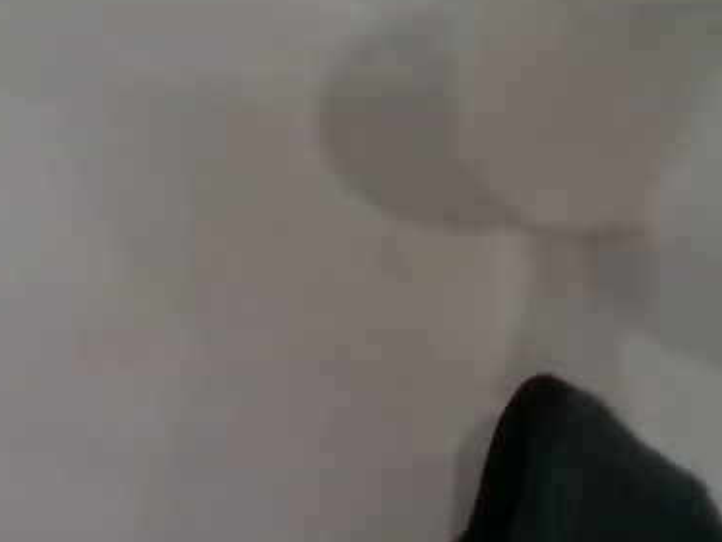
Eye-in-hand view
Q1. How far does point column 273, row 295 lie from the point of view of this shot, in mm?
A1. approximately 256 mm

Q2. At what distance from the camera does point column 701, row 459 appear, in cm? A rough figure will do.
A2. approximately 24 cm

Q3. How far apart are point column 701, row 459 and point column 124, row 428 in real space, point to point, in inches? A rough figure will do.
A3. approximately 5 in

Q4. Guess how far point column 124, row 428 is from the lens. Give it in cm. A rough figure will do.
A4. approximately 24 cm

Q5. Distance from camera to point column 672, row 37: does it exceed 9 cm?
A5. yes

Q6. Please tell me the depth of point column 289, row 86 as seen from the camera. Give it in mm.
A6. approximately 292 mm

